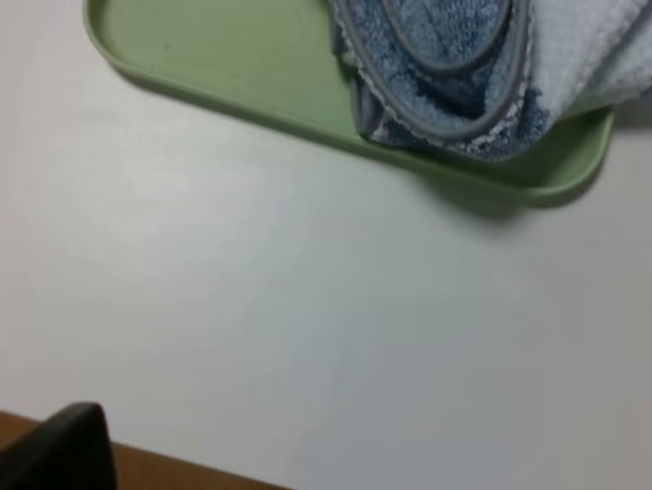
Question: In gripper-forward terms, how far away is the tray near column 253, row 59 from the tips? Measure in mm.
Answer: 263 millimeters

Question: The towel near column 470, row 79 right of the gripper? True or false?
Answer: True

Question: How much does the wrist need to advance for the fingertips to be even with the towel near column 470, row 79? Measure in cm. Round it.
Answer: 19 centimeters

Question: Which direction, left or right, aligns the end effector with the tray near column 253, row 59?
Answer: Left

